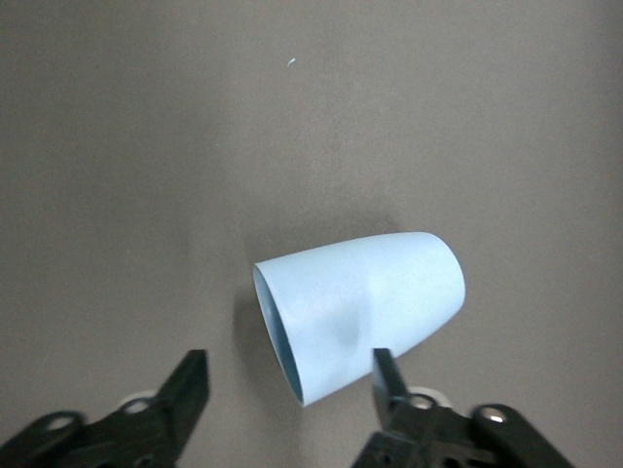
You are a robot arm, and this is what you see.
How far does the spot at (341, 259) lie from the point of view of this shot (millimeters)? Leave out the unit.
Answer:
177
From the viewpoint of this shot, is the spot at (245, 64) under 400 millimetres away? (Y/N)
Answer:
Y
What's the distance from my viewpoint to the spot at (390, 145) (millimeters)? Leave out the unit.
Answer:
281
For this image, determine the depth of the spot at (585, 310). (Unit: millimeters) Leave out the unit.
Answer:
278
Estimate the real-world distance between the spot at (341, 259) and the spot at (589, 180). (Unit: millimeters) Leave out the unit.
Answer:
248
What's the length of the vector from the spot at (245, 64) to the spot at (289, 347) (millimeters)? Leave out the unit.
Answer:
202
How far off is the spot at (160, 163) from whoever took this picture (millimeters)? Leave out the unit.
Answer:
253
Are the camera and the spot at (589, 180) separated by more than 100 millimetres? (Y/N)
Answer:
Y
